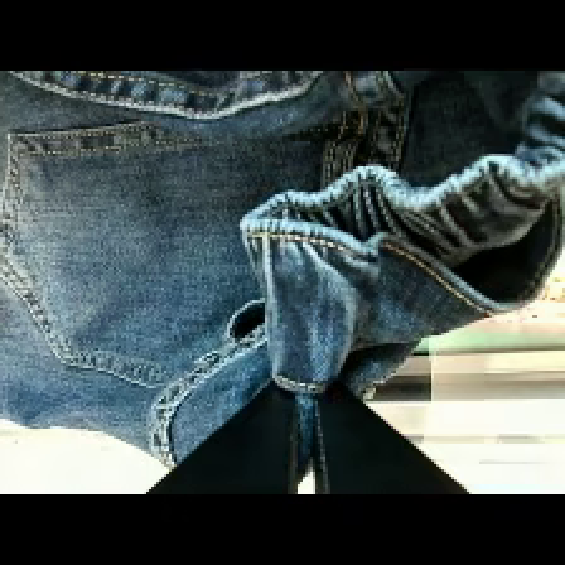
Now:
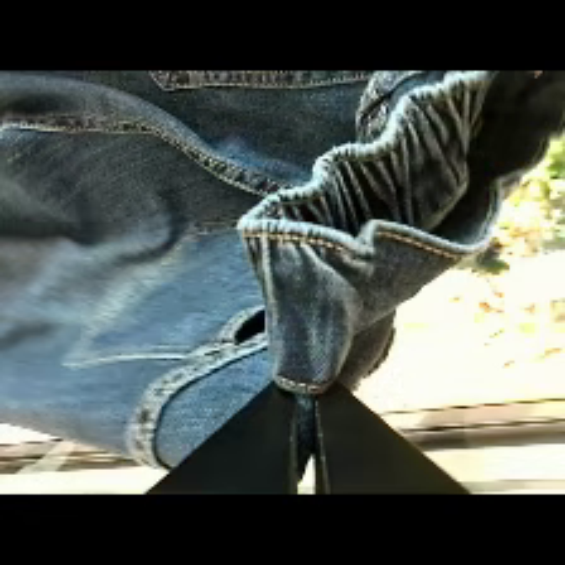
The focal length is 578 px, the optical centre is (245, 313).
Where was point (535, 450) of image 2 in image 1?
[508, 400]
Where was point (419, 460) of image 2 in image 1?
on the gripper
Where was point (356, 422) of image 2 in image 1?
on the gripper
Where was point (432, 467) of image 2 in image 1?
on the gripper
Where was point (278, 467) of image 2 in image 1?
on the gripper
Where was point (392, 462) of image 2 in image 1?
on the gripper
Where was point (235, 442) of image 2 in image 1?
on the gripper
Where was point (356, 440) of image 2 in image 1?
on the gripper
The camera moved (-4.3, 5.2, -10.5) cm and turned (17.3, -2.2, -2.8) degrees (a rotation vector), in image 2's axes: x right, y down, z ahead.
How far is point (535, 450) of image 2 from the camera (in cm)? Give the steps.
Match in image 1: (508, 400)
Lens distortion: small
Without the rotation = (508, 400) rotated by (-17.3, 2.2, 2.8) degrees = (555, 613)
Parallax in y = 613 - 450 = 163 px
Pixels from centre = 613 - 313 = 300 px
Depth = (focal length × move down - pixels from centre × move ahead) / parallax = (578 × 5.2 - 300 × (-10.5)) / 163 = (3005.6 - (-3150)) / 163 = 6155.6 / 163 = 37.8 cm
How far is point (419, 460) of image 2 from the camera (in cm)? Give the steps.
Match in image 1: it moves with the camera, so can't triangulate
Depth ≈ 10.9 cm
